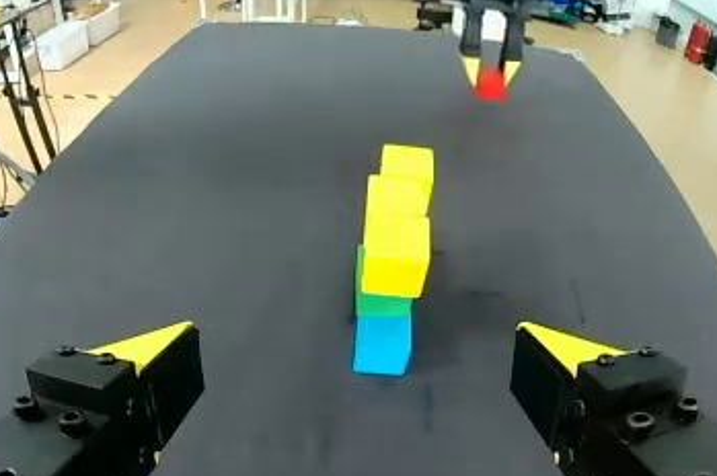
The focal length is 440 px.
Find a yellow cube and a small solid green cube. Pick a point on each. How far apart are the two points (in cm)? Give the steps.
Yellow cube: at (397, 243), depth: about 20.4 cm
Small solid green cube: at (366, 304), depth: about 23.2 cm
Offset across the image: about 4.2 cm
Depth offset = 23.2 - 20.4 = 2.8 cm
Total distance = sqrt(offset across the image^2 + depth offset^2) = sqrt(4.2^2 + 2.8^2) = 5.0 cm
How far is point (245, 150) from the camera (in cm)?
40.6
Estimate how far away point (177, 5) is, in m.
3.340
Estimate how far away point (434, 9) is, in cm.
299.5
